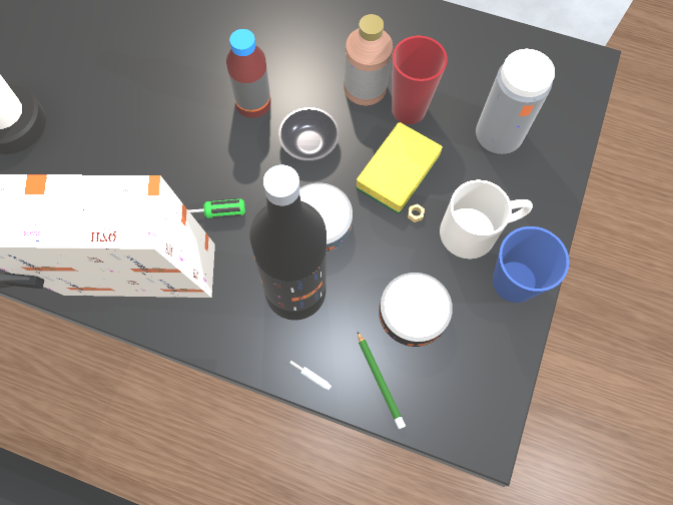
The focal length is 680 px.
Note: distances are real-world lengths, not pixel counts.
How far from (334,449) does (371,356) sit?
0.955 metres

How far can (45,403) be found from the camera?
5.617 feet

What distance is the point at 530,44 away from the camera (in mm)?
980

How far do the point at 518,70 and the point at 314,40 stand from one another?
1.055ft

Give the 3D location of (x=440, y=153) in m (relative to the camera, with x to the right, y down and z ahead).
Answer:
(0.137, -0.131, 0.902)

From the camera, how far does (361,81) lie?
889 mm

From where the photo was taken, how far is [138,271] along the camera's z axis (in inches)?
23.92

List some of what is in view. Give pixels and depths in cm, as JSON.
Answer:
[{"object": "plug", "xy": [312, 376], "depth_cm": 79.6}, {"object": "cup", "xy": [529, 264], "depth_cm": 84.8}, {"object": "pen", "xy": [381, 382], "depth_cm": 79.5}, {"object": "box", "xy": [85, 233], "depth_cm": 52.7}]

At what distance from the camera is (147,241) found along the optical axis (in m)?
0.525

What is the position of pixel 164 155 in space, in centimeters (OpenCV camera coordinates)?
(-23.2, -13.0, 90.6)

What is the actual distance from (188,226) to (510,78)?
1.341ft

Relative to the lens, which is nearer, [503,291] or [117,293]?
[117,293]

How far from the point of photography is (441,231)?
0.864 meters

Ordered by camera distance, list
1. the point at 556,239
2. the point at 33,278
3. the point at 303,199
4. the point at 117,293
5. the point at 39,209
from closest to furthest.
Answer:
the point at 39,209 → the point at 33,278 → the point at 117,293 → the point at 556,239 → the point at 303,199

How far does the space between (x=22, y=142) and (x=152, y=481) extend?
40.98 inches

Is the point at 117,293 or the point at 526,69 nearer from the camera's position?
the point at 117,293

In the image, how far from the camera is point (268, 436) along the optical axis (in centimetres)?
169.4

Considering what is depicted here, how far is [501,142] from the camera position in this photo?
88.3cm
